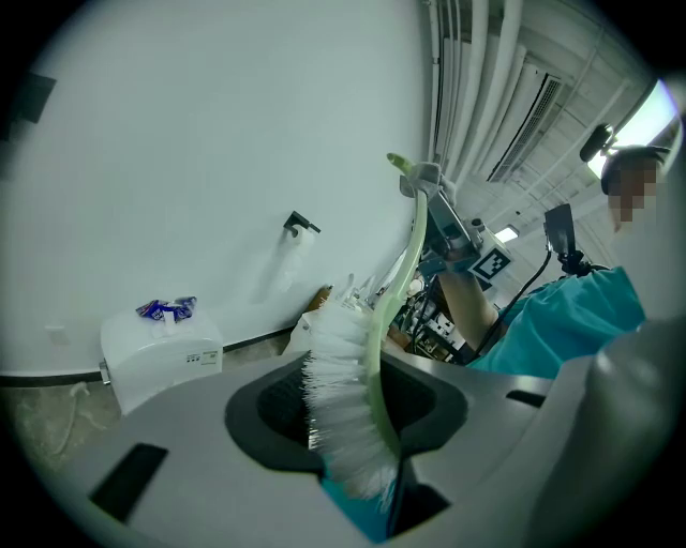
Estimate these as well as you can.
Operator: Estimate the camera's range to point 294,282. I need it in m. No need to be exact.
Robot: 1.21 m
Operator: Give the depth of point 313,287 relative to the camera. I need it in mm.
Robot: 1537 mm
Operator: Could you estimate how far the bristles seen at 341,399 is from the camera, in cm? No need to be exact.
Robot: 9 cm
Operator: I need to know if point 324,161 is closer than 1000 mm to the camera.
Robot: yes
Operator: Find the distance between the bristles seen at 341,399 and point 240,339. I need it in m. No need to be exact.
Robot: 1.34 m
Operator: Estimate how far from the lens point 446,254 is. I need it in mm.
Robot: 250 mm
